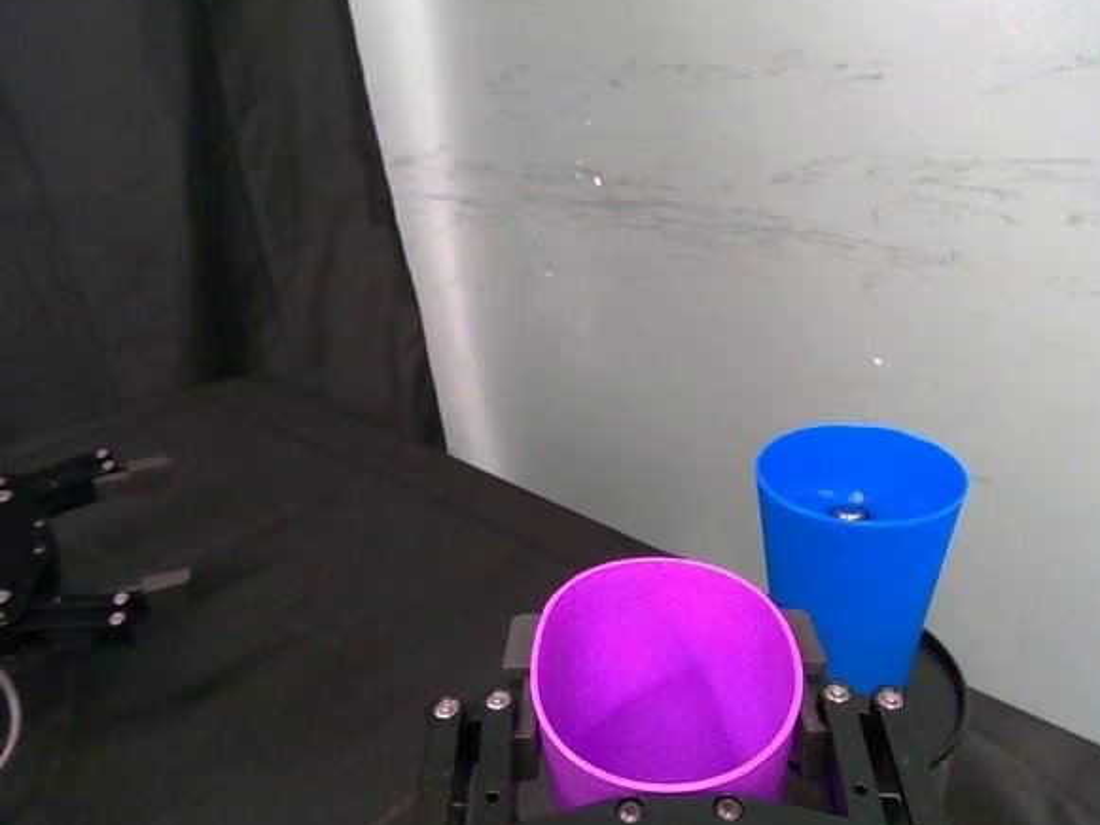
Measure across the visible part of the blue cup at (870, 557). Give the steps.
True span: about 5.2 cm
Edge pixels: (763, 525), (937, 578)
Span in pixels = sqrt((937 - 763)^2 + (578 - 525)^2) = 182 px
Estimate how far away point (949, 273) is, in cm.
59.7
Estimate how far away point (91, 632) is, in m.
0.313
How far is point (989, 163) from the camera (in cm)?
55.1
